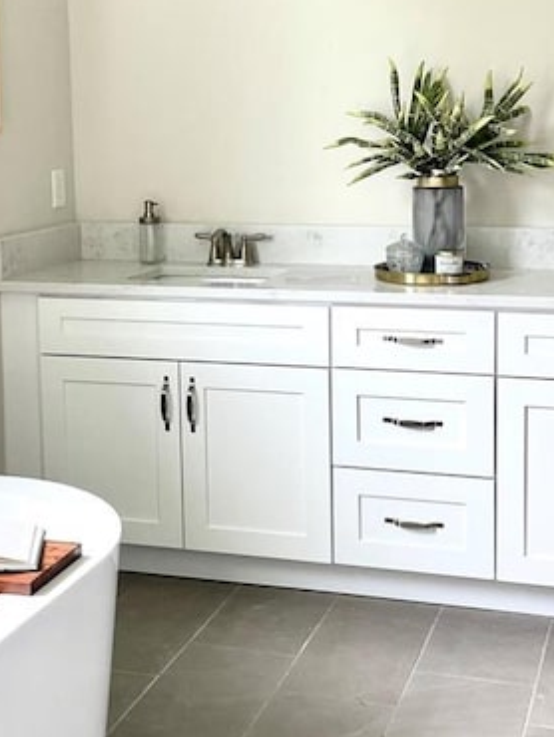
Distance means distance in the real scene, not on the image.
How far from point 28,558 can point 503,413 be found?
1416 mm

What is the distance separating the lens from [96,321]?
3.33m

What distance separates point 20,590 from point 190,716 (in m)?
0.85

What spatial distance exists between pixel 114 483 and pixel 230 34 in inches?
52.9

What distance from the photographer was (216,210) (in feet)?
12.2

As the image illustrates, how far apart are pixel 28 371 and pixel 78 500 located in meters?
1.18

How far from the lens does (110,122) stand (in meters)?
3.77

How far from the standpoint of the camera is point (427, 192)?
3.27 metres

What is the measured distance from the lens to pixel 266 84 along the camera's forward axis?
3.60 meters

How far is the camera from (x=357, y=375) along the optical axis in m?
3.15

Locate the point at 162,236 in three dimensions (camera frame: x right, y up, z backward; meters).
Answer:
(-0.35, 0.40, -3.75)

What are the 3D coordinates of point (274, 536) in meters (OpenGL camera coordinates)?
(-0.01, -0.44, -3.29)

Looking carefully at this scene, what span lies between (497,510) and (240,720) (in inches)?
33.3

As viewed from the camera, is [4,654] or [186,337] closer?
[4,654]

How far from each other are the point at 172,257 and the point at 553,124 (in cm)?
119

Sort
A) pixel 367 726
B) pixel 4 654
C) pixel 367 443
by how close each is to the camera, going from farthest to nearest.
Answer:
pixel 367 443 → pixel 367 726 → pixel 4 654

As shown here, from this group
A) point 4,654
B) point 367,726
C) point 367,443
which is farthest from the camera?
point 367,443

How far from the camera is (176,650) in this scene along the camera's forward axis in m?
3.01

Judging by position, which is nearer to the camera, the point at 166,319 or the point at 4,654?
the point at 4,654

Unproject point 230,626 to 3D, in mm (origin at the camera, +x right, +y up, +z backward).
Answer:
(-118, -636, -3150)

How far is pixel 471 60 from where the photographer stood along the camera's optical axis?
11.2 ft

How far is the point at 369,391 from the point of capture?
3.15 m

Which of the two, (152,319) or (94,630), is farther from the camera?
(152,319)
